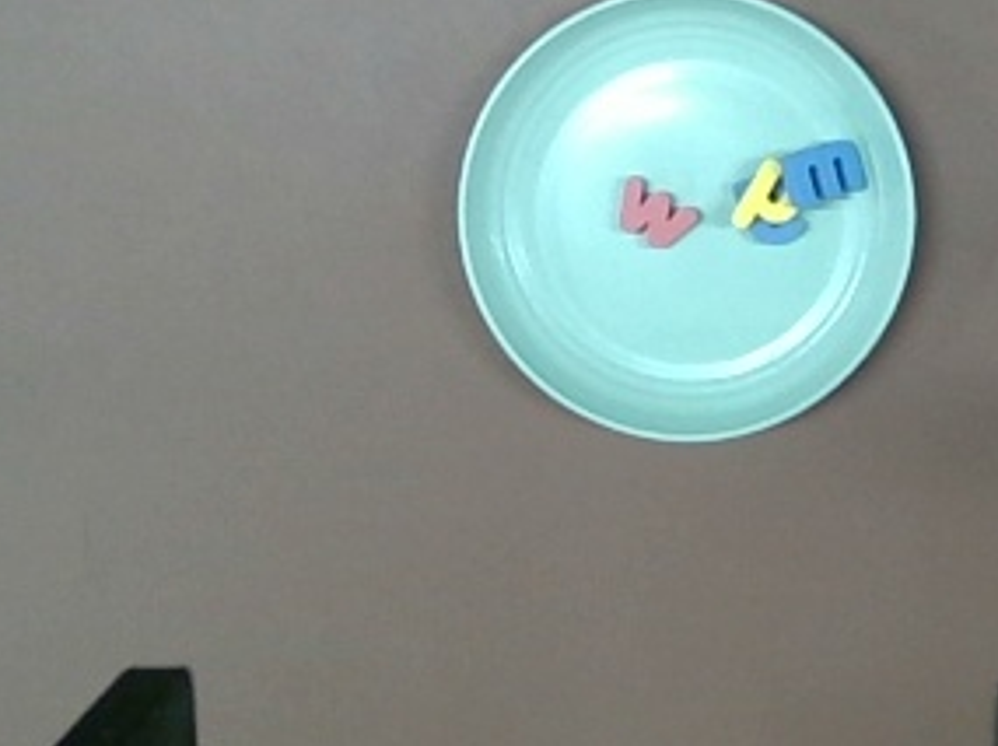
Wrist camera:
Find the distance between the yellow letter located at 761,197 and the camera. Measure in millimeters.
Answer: 595
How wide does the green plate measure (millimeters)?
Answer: 201
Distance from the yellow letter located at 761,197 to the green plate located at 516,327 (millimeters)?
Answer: 125
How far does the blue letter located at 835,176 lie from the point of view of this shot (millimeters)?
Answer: 592
